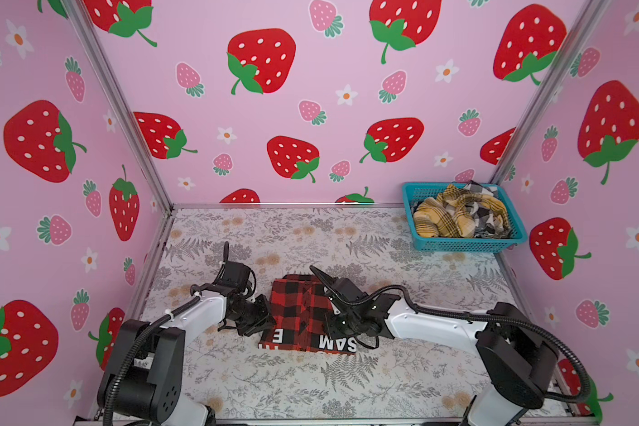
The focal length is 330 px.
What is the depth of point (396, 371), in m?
0.86
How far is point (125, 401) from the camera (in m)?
0.44
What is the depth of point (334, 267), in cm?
106.3
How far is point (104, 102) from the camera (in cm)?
91.0
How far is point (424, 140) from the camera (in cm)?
107.6
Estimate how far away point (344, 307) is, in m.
0.71
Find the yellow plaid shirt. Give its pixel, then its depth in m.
(448, 215), 1.059 m
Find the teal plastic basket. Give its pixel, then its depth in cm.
(444, 217), 105.8 cm
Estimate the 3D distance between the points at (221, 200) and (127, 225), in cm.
35.6
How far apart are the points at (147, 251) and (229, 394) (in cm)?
59.8
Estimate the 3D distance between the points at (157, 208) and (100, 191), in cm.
34.8
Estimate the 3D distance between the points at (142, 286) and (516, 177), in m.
1.28
